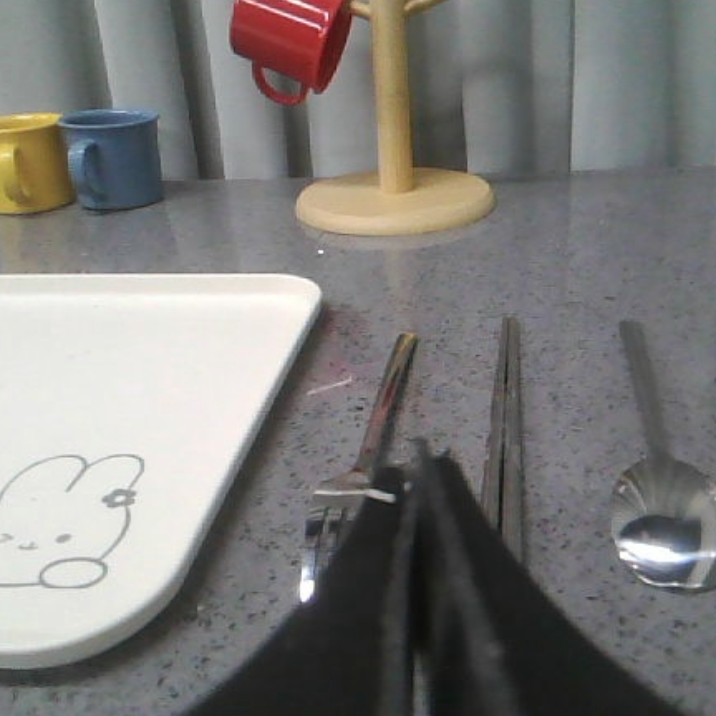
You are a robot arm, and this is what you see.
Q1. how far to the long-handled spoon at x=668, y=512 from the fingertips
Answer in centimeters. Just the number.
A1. 16.5

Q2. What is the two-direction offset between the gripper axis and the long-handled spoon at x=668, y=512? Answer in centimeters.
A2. 7.9 to the right and 8.1 down

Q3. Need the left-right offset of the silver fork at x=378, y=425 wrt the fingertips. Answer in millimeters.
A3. 15 to the left

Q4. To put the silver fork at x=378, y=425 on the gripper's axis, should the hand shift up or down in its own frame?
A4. down

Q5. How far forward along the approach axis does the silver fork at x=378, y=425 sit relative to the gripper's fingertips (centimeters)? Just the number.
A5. 18.7

